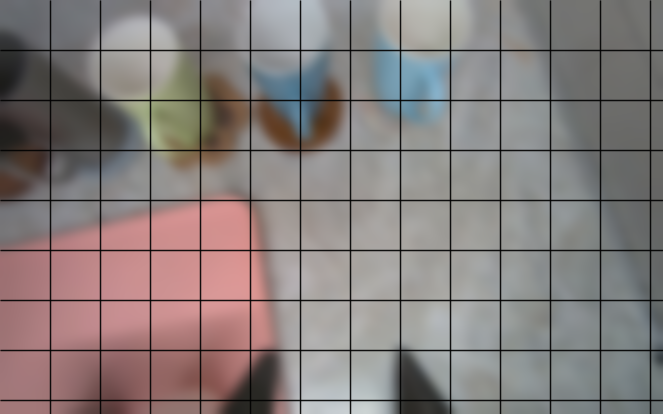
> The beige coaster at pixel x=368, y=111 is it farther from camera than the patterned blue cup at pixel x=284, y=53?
Yes
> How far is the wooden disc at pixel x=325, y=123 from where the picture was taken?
Roughly 33.4 centimetres.
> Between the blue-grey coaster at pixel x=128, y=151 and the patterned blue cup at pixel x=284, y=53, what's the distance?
About 23.1 centimetres apart.
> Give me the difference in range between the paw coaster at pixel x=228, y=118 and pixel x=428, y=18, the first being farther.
My estimate is 6.6 centimetres.
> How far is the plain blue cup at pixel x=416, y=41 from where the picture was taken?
Close to 29.9 centimetres.
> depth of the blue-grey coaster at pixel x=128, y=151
Depth: 33.8 centimetres.
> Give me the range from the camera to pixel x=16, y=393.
I'd estimate 28.0 centimetres.
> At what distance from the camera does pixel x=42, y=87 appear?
24.8 centimetres, roughly.
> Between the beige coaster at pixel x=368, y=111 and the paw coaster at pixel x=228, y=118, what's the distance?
~18.1 centimetres
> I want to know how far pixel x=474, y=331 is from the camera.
Around 28.4 centimetres.
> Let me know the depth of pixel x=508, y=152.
That's 33.0 centimetres.
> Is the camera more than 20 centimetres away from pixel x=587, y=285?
Yes
